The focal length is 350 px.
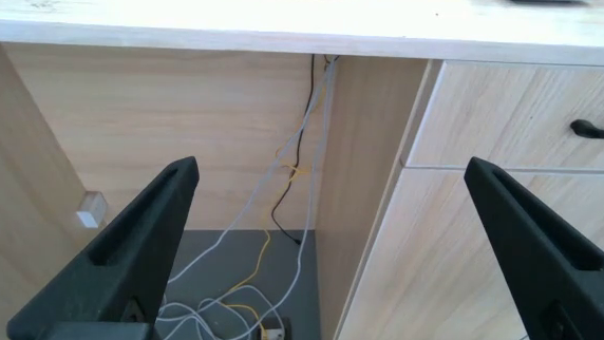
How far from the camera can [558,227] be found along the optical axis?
0.095 meters

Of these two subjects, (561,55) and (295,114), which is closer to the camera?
(561,55)

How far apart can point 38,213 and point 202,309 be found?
20.09 inches

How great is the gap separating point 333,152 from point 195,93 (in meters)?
0.365

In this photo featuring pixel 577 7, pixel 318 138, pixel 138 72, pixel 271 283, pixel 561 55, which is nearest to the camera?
pixel 561 55

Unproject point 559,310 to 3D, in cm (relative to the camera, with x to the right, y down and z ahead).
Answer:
(6.2, 3.4, 8.3)

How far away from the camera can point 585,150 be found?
1.230 ft

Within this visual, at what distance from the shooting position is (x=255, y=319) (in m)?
1.057

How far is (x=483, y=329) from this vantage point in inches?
29.24

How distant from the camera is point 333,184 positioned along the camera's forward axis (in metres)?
0.838

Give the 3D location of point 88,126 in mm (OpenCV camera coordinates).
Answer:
(-556, -113, 937)

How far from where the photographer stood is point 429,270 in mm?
555

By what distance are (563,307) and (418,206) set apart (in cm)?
36.4

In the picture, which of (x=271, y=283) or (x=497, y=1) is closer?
(x=497, y=1)

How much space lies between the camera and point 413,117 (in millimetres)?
348

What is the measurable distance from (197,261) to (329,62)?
78.7 centimetres

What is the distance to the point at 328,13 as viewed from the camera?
31.1 centimetres

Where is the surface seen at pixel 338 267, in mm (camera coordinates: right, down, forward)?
(79, 208, 741)

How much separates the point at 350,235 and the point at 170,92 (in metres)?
0.563

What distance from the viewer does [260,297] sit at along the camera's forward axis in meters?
1.102

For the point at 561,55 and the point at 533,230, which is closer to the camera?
the point at 533,230

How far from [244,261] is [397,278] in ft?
2.345

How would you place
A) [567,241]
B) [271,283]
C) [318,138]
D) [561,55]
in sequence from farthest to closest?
[271,283], [318,138], [561,55], [567,241]
